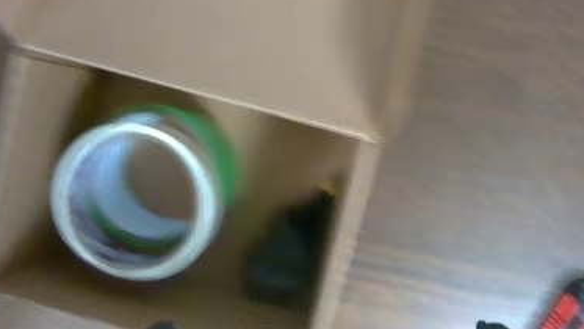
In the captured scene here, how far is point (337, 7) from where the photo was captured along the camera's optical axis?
0.284 meters

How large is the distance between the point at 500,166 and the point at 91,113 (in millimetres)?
289

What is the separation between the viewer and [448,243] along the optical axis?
359 millimetres

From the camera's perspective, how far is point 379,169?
0.359 metres

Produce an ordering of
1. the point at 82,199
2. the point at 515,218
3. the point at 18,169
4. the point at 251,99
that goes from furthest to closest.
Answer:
1. the point at 515,218
2. the point at 82,199
3. the point at 18,169
4. the point at 251,99

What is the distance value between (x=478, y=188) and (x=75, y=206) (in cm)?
26.7

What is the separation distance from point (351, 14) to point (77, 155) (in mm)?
177

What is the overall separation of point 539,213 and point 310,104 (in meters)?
0.199

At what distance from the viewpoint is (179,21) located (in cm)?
27.4

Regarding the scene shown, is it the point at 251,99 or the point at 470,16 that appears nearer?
the point at 251,99

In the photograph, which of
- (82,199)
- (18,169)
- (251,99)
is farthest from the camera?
(82,199)

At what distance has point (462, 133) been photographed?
351 mm

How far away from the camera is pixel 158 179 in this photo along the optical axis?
1.229ft

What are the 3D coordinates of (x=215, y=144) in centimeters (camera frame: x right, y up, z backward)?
(-5.1, 1.3, -34.6)

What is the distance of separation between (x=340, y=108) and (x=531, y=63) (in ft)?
0.542

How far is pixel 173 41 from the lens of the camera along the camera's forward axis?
0.270 meters

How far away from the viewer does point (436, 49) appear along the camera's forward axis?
0.347 meters

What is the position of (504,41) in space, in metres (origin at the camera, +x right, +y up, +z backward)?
(0.149, 0.086, -0.342)

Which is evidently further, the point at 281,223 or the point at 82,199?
the point at 281,223

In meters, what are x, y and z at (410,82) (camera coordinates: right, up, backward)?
(0.084, 0.058, -0.351)

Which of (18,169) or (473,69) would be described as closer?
(18,169)

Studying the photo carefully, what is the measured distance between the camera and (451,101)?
1.147 ft

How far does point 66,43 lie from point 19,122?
4.9 centimetres
